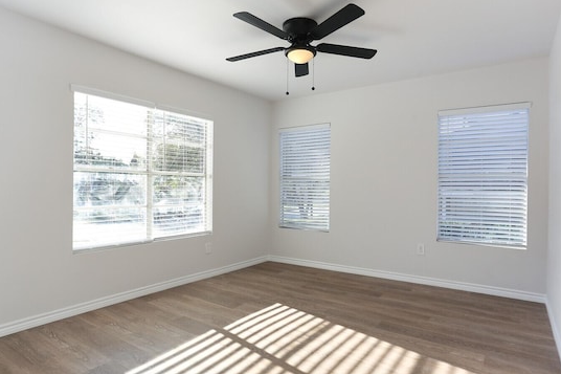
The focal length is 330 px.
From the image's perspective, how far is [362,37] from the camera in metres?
3.17

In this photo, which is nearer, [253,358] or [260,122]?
[253,358]

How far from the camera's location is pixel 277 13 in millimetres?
2771

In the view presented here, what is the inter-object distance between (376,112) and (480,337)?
3.02 m

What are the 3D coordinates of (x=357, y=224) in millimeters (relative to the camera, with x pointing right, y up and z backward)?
(1131, -549, -4822)

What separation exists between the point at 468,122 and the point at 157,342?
4085mm

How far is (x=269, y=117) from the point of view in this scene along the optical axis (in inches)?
226

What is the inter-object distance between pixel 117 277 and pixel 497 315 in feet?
12.9

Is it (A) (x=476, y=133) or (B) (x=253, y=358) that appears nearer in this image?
(B) (x=253, y=358)

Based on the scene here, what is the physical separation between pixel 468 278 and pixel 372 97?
268cm

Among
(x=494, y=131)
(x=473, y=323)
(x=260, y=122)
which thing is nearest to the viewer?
(x=473, y=323)

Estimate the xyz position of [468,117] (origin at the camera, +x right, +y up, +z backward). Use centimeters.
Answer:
(233, 86, -399)

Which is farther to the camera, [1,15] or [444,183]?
[444,183]

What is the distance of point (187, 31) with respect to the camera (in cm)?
317

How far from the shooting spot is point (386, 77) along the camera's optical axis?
4290 millimetres

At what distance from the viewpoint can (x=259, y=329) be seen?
300 cm

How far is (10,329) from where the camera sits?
2933 millimetres

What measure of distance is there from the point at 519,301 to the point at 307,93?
3.88 meters

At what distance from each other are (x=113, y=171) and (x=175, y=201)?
89cm

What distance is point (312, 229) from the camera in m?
5.31

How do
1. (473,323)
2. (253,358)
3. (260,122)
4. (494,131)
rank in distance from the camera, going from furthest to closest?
(260,122), (494,131), (473,323), (253,358)

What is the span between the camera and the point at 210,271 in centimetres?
473

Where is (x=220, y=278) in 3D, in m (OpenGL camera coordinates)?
(-0.82, -1.25, -4.65)
